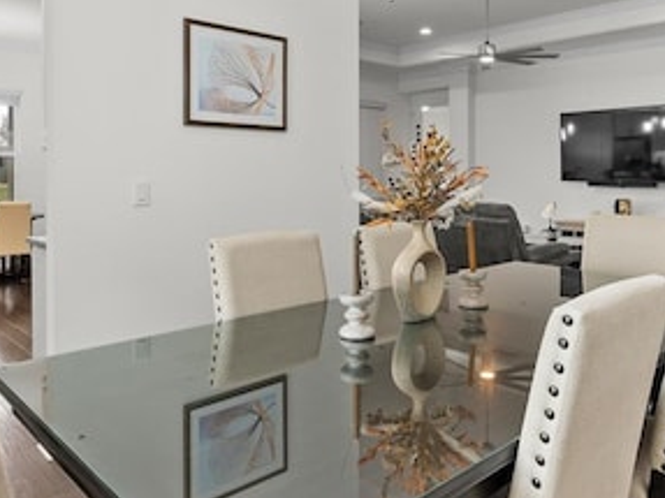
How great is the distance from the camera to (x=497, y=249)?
4707mm

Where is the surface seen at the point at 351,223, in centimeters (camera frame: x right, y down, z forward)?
(11, -16, 352)

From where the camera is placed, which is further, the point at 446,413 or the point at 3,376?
the point at 3,376

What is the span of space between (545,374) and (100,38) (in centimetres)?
220

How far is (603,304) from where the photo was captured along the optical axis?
3.32 feet

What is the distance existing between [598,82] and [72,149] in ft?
21.2

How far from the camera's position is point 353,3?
3366mm

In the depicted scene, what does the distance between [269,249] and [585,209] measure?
618 centimetres

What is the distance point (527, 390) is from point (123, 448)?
81cm

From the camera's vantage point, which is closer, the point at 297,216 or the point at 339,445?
the point at 339,445

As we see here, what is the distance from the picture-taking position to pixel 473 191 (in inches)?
70.8

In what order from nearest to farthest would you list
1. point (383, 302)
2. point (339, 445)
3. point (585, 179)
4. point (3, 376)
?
point (339, 445), point (3, 376), point (383, 302), point (585, 179)

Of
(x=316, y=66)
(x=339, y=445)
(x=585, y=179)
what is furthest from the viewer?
(x=585, y=179)

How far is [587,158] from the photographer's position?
7.16 metres

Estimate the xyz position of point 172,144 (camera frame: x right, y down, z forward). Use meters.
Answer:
(-0.70, -0.47, 2.74)

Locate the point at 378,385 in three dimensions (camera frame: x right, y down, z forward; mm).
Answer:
(105, 287, 1393)

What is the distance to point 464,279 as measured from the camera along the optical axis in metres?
2.18

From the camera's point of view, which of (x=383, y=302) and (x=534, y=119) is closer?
(x=383, y=302)

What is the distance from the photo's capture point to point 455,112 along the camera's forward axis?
330 inches

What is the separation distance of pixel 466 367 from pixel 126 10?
2003 mm

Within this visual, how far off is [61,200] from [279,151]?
109 cm

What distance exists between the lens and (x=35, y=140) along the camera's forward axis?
7934mm

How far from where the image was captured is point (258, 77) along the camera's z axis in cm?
301
